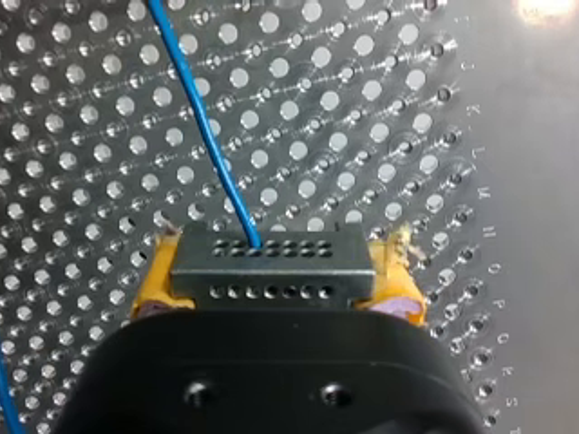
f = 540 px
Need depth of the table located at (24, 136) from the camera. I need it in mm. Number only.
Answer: 282
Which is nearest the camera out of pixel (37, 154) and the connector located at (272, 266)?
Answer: connector located at (272, 266)
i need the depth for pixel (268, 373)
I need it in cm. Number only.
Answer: 7.7
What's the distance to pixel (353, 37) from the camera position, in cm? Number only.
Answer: 24.9
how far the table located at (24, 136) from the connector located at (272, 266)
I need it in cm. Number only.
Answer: 22.2
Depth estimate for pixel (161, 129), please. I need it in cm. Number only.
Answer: 27.1
